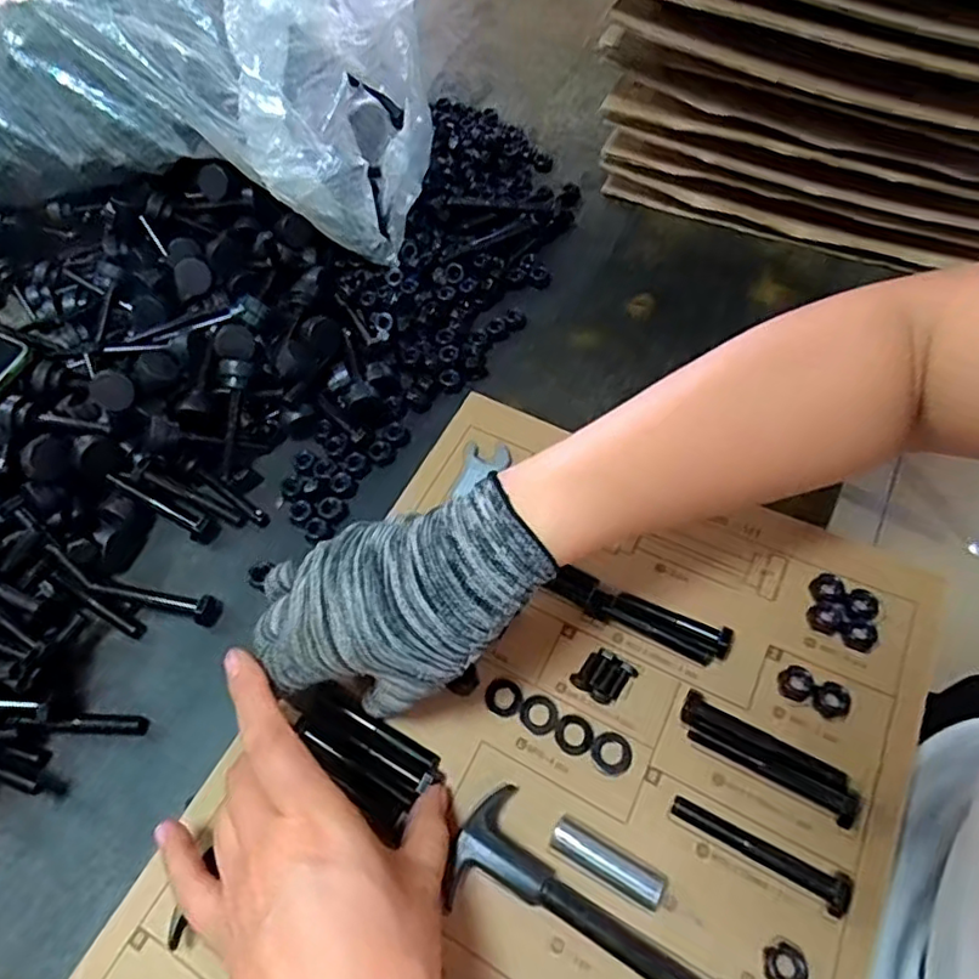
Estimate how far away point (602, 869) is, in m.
0.314
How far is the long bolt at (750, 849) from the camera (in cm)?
31.4
